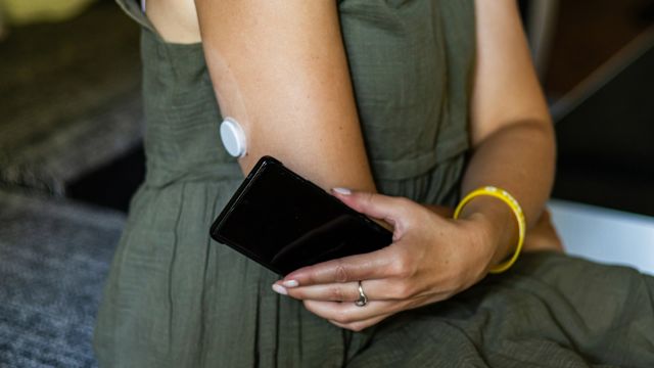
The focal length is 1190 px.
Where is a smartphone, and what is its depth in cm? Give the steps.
Pixel: (292, 222)
Endpoints: (223, 210), (390, 240)
Apparent size = √((390 - 223)² + (240 - 210)²) = 170 px
Real size ≈ 12.8 cm
Depth = focal length · real size / apparent size = 1190 · 12.8 / 170 = 89.6 cm
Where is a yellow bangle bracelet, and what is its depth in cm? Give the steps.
Pixel: (515, 212)
Endpoints: (483, 187), (517, 258)
Apparent size = √((517 - 483)² + (258 - 187)²) = 79 px
Real size ≈ 6.7 cm
Depth = focal length · real size / apparent size = 1190 · 6.7 / 79 = 100.9 cm
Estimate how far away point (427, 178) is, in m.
1.048
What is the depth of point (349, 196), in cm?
89.5
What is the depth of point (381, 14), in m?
0.932
